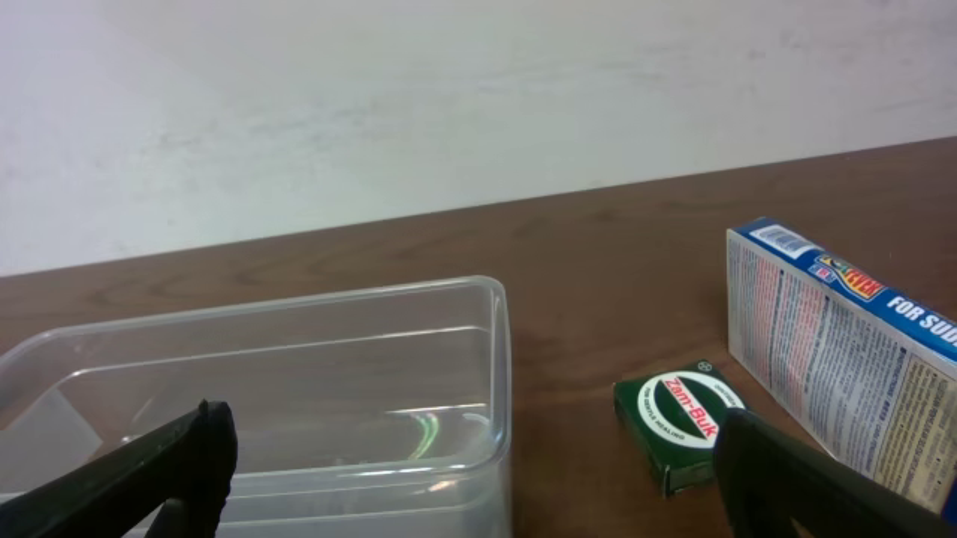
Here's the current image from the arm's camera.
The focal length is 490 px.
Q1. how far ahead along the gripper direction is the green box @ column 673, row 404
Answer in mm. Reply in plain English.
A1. Along where the gripper points, the separation between its tips and the green box is 144 mm.

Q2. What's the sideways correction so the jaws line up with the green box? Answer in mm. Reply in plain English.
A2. For the fingers to line up with the green box, the hand should shift 111 mm right.

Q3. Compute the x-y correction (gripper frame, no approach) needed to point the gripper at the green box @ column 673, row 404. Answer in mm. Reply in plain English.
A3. Aligning the claw with the green box @ column 673, row 404 in gripper coordinates takes 111 mm right and 112 mm down.

